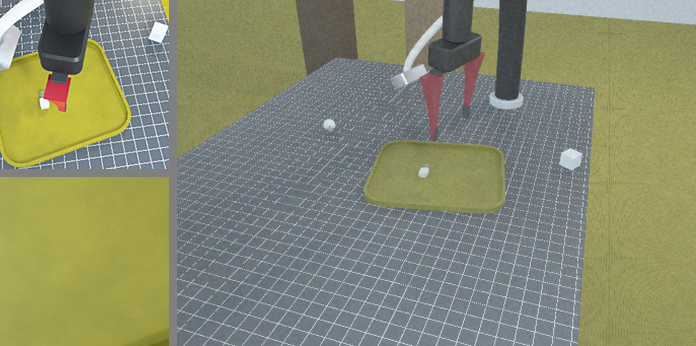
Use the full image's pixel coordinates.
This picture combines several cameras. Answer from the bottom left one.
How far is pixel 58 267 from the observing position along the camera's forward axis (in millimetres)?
218

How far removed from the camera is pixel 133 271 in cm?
22.3

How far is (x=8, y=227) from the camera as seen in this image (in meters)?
0.20

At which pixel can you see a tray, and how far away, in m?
(65, 227), 0.206 m

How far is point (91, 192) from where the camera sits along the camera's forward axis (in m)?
0.20

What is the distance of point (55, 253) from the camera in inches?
8.39
